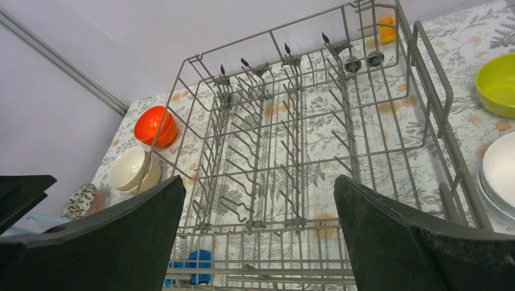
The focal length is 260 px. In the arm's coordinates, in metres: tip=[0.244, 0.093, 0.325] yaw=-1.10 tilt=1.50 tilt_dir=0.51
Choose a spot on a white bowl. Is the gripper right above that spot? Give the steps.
White bowl: pixel (498, 166)
Spot straight below the gripper: (353, 274)
Error right in the image ≈ 0.197 m
Error up in the image ≈ 0.087 m
Image right, in the arm's axes = (cos(yaw), sin(yaw)) = (cos(-1.10), sin(-1.10)) = (0.454, -0.891)
Image up, in the arm's axes = (-sin(yaw), cos(yaw)) = (0.891, 0.454)
Move = error right × image right + error up × image up = 0.197 × (0.454, -0.891) + 0.087 × (0.891, 0.454) = (0.167, -0.136) m
New position = tip + move = (0.244, 0.093) + (0.167, -0.136) = (0.411, -0.043) m
Length of the move = √(0.167² + (-0.136)²) = 0.215 m
Lined up (within 0.02 m)? 0.215 ≥ 0.02, so no
